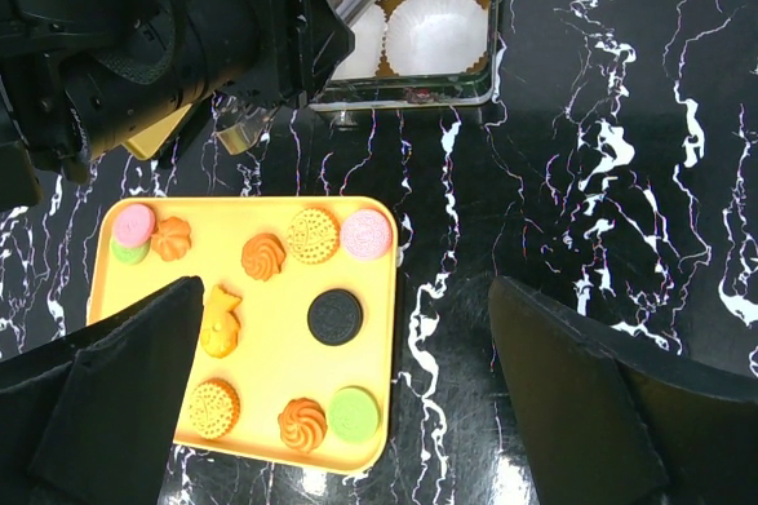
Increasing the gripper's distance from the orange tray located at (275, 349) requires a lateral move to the right.
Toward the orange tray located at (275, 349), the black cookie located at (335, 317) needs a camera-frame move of 0.05 meters left, 0.03 meters down and 0.02 meters forward.
